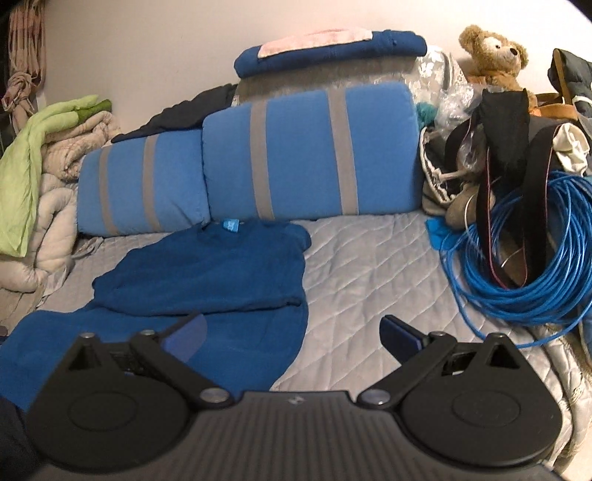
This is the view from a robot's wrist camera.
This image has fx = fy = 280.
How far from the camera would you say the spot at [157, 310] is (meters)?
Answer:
About 0.453 m.
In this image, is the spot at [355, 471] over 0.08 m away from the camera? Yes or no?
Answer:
No.
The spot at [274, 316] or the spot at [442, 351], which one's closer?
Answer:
The spot at [442, 351].
